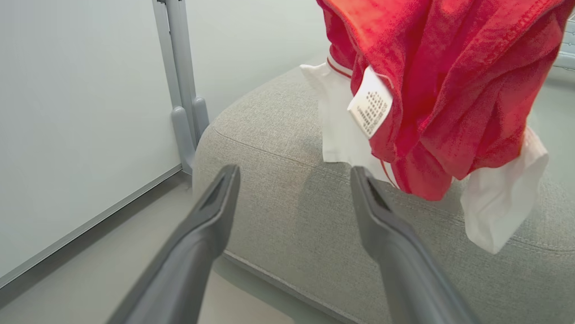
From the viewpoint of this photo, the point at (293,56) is 108.8 cm away.
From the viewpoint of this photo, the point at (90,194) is 55.5 cm away.
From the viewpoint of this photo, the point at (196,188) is 46.3 cm away.
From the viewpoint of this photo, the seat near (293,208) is 36.1 cm away.
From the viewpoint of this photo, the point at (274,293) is 55.1 cm away.
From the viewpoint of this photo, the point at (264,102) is 45.1 cm away.
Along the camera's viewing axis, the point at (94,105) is 50.4 cm out.
